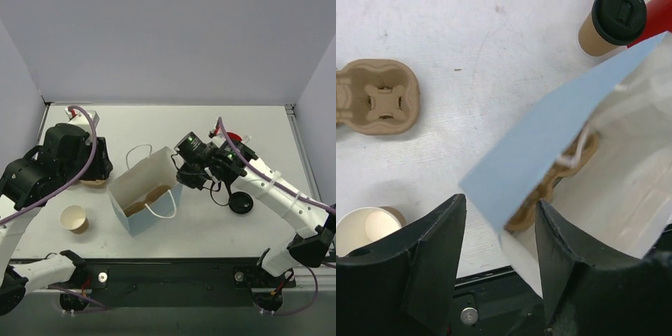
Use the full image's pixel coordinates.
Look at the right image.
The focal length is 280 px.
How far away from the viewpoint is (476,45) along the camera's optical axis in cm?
47.0

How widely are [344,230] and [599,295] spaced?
0.40 m

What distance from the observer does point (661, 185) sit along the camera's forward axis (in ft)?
0.92

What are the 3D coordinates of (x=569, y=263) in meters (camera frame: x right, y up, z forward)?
(0.016, -0.024, 0.067)

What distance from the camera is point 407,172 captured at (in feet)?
1.48

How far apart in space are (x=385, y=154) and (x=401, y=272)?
0.41m

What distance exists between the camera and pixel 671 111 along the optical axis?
0.28 metres

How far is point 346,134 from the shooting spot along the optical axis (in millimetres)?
434

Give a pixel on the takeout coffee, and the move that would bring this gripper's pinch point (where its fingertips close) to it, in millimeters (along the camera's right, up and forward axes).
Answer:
(609, 26), offset (158, 226, 251)

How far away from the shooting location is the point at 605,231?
0.31 m

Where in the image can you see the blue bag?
(559,133)

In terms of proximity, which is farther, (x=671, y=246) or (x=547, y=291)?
(x=671, y=246)

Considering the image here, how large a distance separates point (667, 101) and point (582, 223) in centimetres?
16.7

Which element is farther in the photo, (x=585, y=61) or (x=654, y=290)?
(x=585, y=61)

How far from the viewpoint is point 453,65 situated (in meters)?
0.46

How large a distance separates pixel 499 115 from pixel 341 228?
0.29 m

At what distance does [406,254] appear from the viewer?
0.238 ft

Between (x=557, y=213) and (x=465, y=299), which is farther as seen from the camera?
(x=465, y=299)

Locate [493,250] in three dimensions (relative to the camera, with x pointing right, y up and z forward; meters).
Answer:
(-0.019, -0.142, 0.473)
